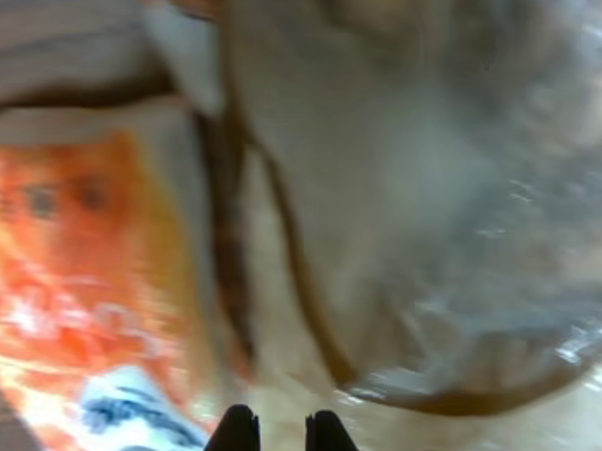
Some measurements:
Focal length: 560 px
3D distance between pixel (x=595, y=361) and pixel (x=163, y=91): 98 mm
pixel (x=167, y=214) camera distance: 94 mm
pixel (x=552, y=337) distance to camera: 105 mm
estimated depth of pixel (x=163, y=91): 110 mm
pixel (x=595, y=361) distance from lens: 107 mm
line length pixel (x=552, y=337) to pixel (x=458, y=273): 23 mm
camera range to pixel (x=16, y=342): 101 mm
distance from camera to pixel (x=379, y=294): 106 mm
